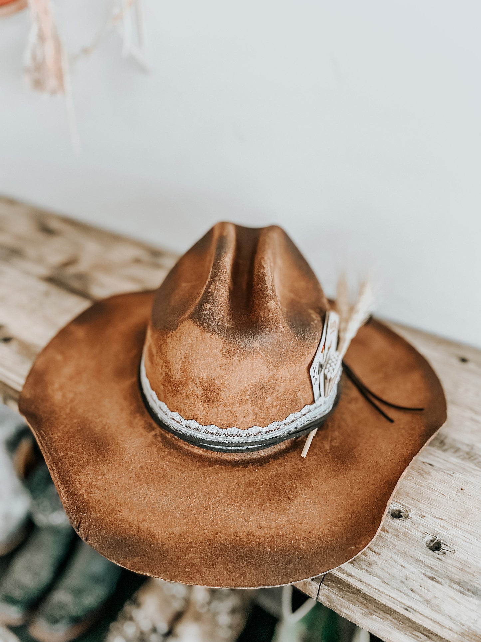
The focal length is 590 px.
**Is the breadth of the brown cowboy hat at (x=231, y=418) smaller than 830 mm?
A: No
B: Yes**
B

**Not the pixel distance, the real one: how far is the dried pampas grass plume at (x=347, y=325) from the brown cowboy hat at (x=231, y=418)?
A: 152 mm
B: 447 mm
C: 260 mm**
A

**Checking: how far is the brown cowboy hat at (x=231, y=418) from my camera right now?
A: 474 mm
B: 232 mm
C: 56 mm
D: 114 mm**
A

